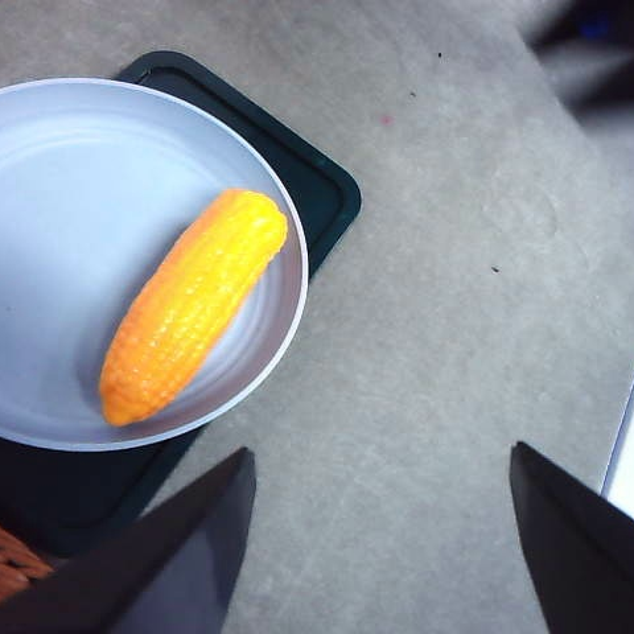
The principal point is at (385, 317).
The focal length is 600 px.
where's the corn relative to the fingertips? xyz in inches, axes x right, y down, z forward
(-3.7, -1.4, 6.5)
